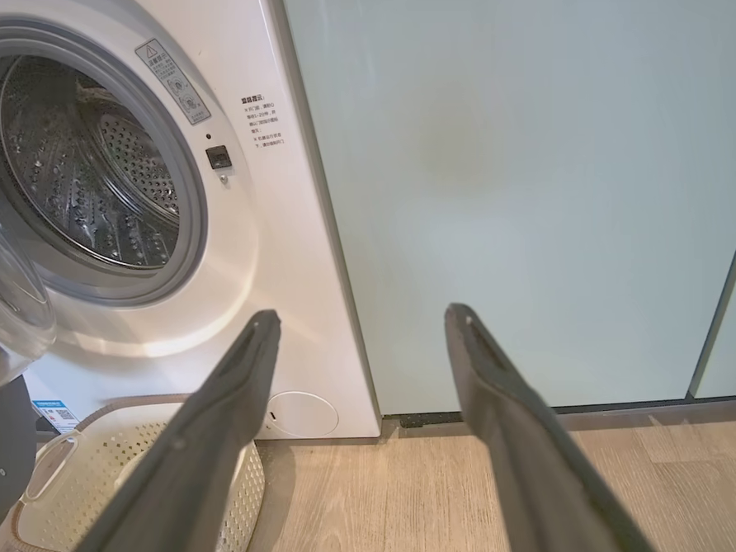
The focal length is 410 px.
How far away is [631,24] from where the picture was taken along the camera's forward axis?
0.311 metres

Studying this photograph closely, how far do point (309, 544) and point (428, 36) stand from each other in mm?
597

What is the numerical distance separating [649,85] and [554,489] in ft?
1.294

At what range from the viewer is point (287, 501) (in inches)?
23.03

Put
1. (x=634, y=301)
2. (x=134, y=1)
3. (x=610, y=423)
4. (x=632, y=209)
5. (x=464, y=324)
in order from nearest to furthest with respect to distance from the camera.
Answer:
(x=464, y=324), (x=134, y=1), (x=632, y=209), (x=634, y=301), (x=610, y=423)

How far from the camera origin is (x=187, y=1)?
31.6 centimetres

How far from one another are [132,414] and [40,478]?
0.429 feet

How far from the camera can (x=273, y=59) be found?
33.7 centimetres

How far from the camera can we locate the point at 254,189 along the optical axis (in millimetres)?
423

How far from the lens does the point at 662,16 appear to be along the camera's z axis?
0.306 meters

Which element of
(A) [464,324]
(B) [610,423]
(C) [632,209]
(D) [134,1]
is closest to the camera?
(A) [464,324]

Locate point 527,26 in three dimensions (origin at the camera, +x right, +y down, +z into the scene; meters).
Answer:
(0.127, -0.198, 0.315)

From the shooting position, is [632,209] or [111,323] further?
[111,323]

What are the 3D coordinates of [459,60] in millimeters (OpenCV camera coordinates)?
(75, -178, 331)

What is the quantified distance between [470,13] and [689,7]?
6.74 inches

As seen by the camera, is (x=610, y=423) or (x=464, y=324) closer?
(x=464, y=324)

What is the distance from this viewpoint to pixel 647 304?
456 mm

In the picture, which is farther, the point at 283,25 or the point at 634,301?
the point at 634,301

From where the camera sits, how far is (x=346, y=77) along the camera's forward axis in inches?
13.50

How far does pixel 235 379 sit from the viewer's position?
3.07 inches

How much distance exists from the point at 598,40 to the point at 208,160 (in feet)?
1.212

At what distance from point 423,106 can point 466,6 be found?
81 mm

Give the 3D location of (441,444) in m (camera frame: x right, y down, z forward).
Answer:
(0.111, 0.260, 0.626)
